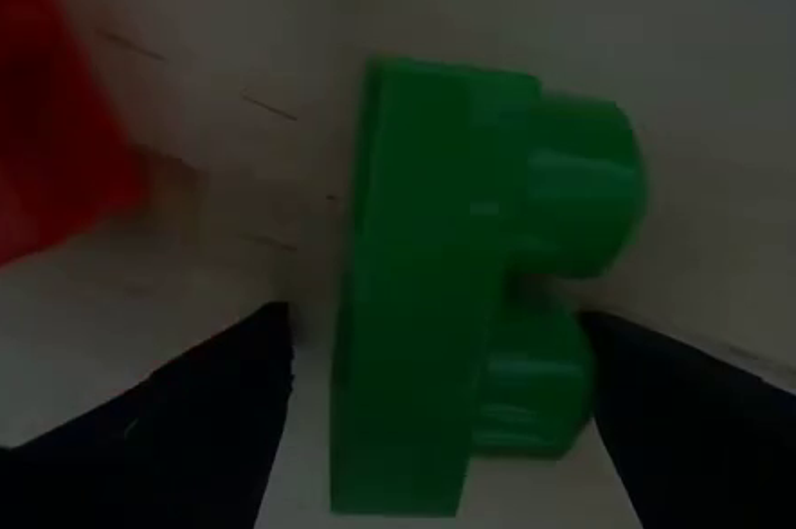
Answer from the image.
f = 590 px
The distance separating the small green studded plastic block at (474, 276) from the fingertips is 33 mm.
